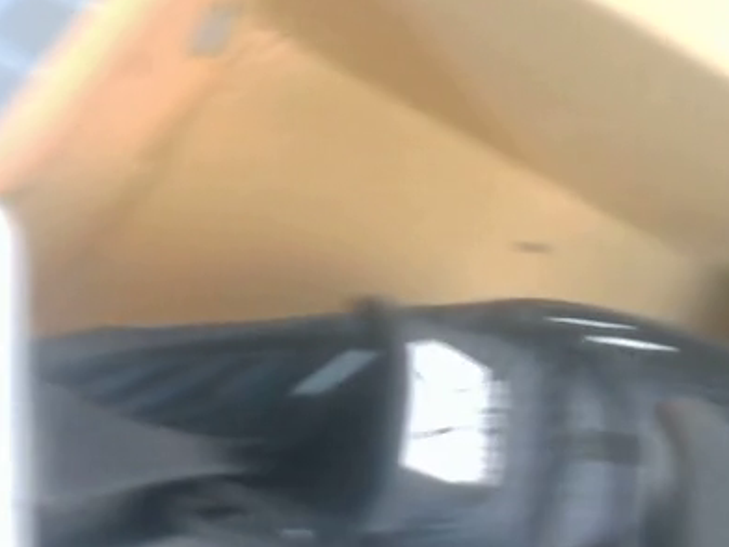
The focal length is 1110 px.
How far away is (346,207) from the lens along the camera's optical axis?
483 mm

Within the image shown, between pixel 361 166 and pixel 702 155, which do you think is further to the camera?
pixel 361 166

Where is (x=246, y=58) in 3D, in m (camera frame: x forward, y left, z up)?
(0.501, 0.053, 0.096)

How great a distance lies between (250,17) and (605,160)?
16.9 centimetres

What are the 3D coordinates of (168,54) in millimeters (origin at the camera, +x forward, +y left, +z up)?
(445, 78, 87)

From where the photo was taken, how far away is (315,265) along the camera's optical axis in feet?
1.55

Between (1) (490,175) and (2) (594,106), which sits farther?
(1) (490,175)

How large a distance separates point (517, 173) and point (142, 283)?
0.557 feet

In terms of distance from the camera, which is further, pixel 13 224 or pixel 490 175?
pixel 490 175

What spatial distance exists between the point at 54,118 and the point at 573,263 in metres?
0.23

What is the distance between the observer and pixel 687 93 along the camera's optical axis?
0.41m

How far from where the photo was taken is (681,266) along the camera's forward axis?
0.49 m

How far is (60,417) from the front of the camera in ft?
0.59

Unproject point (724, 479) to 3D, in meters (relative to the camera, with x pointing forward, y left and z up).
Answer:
(0.095, -0.031, -0.018)

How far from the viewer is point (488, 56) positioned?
442 millimetres

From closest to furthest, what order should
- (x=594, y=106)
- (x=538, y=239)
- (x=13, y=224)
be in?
(x=13, y=224), (x=594, y=106), (x=538, y=239)

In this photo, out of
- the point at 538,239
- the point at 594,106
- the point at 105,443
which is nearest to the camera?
the point at 105,443

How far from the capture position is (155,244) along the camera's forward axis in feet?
1.54

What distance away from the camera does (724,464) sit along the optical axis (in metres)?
0.10

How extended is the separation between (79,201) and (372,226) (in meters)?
0.12

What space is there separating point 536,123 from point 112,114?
17.1 cm

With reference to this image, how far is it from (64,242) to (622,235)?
237mm

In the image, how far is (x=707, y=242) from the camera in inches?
18.87
